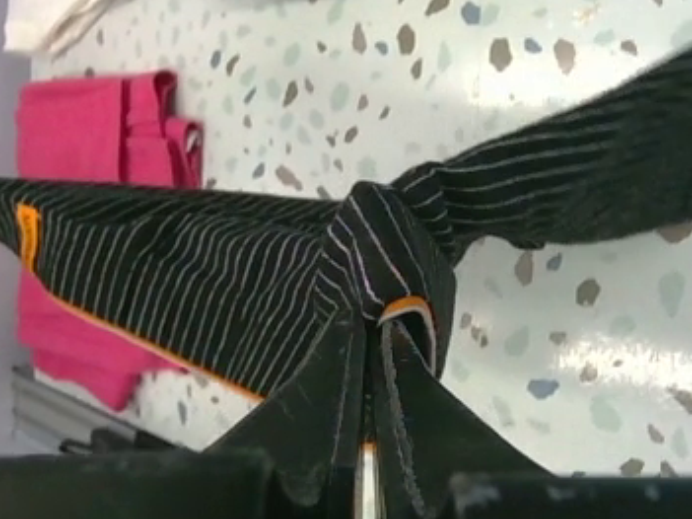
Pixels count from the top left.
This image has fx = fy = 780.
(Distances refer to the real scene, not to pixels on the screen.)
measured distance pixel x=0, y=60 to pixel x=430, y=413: 87.3cm.
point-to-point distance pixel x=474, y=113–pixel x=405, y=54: 6.5cm.
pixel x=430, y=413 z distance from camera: 8.9cm.
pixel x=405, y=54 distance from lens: 47.4cm.
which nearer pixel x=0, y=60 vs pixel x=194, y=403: Pixel x=194, y=403.
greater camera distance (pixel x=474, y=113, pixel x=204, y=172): Pixel x=204, y=172.
